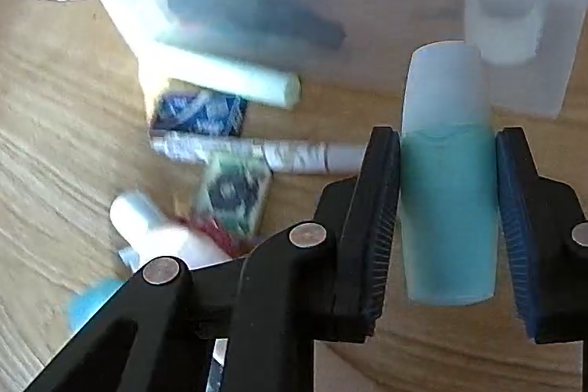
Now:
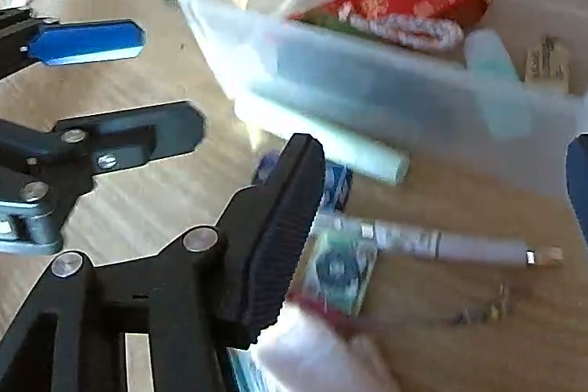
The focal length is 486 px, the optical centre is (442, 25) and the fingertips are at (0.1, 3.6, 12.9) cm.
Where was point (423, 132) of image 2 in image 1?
[314, 52]
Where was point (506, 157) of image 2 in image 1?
[394, 62]
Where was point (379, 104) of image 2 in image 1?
[272, 32]
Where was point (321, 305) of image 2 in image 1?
[213, 229]
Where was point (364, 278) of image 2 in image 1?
[256, 198]
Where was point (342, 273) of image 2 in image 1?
[232, 194]
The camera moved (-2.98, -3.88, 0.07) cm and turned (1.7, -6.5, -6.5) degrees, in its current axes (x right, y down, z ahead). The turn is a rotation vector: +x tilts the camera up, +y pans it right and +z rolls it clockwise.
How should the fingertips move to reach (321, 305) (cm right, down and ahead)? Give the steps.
Match in image 1: (213, 229)
Lens distortion: too large to triangulate
Depth ≈ 16.9 cm
Right of the camera ≈ -4.9 cm
Down from the camera ≈ 11.4 cm
Offset = (right, down, depth) − fingertips = (-4.9, 11.4, 16.9) − (0.1, 3.6, 12.9) = (-5.0, 7.8, 4.0) cm
Between the fingers? no
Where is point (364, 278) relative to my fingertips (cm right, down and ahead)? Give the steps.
Match in image 1: (256, 198)
Lens distortion: too large to triangulate
Depth ≈ 18.3 cm
Right of the camera ≈ -3.3 cm
Down from the camera ≈ 10.7 cm
Offset = (right, down, depth) − fingertips = (-3.3, 10.7, 18.3) − (0.1, 3.6, 12.9) = (-3.4, 7.1, 5.4) cm
Between the fingers? no
